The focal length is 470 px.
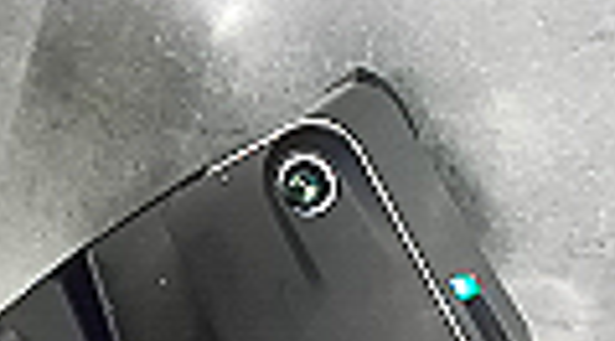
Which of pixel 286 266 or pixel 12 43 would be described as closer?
pixel 286 266

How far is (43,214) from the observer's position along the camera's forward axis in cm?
96.3

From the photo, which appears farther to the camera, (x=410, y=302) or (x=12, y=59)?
(x=12, y=59)

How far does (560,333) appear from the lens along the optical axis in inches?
24.63

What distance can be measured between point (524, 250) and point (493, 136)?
16.0 centimetres

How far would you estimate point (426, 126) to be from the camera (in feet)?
2.079

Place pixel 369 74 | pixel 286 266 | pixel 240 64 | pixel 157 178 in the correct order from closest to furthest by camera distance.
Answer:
pixel 286 266 → pixel 369 74 → pixel 240 64 → pixel 157 178

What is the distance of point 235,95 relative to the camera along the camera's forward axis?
0.733 meters

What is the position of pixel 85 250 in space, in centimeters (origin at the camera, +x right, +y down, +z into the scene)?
(-29.4, 10.6, 62.3)

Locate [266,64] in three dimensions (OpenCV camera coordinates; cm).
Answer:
(-6.2, -15.9, 70.2)

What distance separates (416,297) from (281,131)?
18.2 centimetres

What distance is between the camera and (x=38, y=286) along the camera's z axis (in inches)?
23.82

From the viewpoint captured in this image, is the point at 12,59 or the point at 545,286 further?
the point at 12,59

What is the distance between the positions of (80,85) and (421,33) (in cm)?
60.8

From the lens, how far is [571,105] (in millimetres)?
564

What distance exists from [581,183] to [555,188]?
30mm

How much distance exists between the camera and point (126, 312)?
23.24 inches

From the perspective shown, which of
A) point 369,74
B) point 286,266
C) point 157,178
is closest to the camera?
point 286,266

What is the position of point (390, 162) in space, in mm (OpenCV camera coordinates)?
(74, -7, 415)

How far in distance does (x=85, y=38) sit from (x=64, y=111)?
0.147 meters

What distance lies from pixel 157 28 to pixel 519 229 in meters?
0.625

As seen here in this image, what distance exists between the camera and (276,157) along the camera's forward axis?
1.379 feet

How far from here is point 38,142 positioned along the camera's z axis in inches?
36.22
